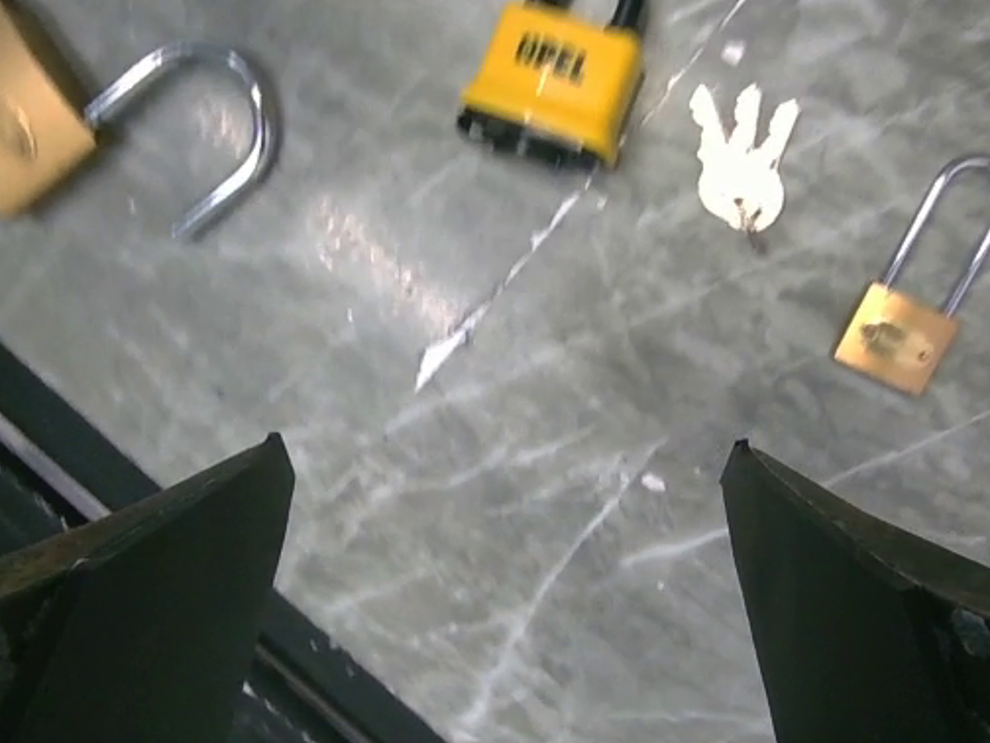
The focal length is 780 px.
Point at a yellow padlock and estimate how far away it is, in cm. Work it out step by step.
Position in the image: (556, 69)
Endpoints: (495, 26), (642, 71)
Span in pixels = √((642 − 495)² + (71 − 26)²) = 154 px
Real span ≈ 4.5 cm
Distance = focal length × real span / span in pixels = 780 × 4.5 / 154 = 22.8 cm
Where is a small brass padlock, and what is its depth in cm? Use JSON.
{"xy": [912, 303], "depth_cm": 23.5}
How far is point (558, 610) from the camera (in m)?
0.283
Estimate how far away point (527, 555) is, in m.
0.281
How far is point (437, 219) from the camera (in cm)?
26.5
